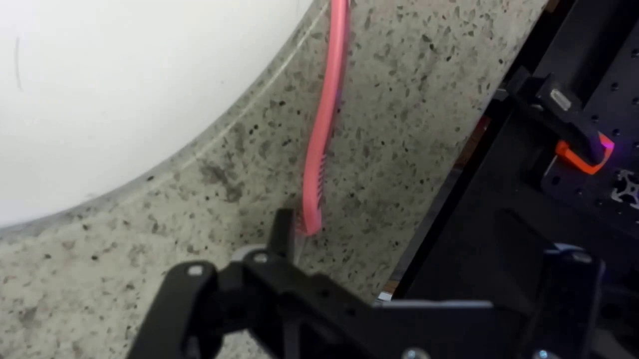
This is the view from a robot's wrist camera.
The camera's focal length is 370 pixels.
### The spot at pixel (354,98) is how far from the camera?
17 cm.

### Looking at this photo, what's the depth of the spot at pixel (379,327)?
8 cm.

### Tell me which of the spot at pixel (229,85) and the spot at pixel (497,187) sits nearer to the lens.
The spot at pixel (229,85).

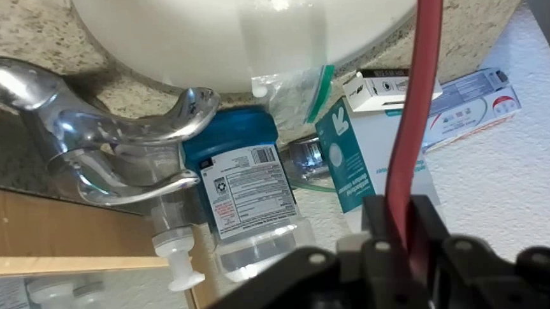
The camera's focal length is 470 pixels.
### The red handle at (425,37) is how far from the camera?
15 cm.

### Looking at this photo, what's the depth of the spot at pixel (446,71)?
73 cm.

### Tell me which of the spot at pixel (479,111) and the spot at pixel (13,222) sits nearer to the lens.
The spot at pixel (13,222).

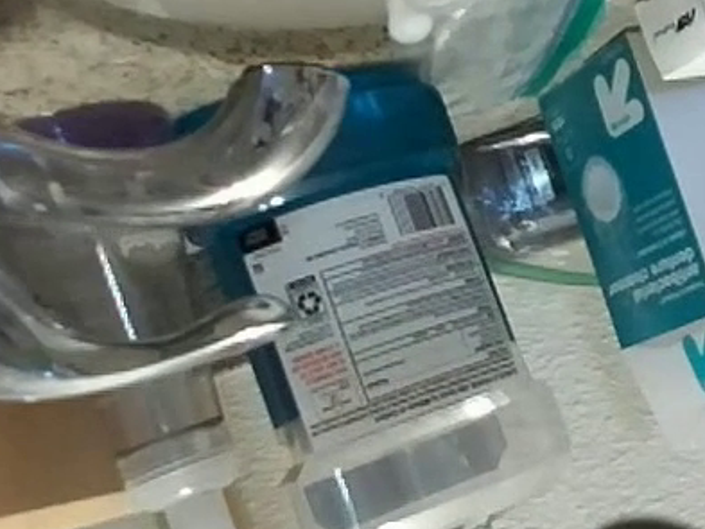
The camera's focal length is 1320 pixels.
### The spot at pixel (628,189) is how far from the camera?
70 cm.

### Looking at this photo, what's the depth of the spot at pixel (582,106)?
72 cm.

